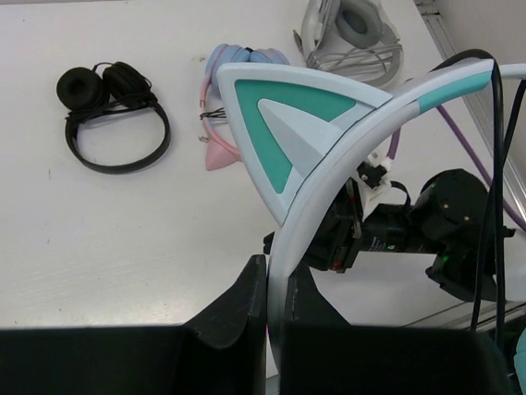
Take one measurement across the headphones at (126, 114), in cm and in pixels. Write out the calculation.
Real span ≈ 14.1 cm
Edges: (66, 127), (162, 108)
Apparent span = √((162 - 66)² + (127 - 108)²) = 98 px
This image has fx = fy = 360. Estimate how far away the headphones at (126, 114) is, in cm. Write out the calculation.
Distance from the camera = focal length · real span / apparent span = 360 · 14.1 / 98 = 51.8 cm
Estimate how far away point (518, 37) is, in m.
0.738
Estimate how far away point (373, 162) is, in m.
0.336
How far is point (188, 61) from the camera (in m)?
0.643
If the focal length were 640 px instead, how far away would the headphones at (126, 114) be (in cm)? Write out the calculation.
Distance from the camera = focal length · real span / apparent span = 640 · 14.1 / 98 = 92.1 cm
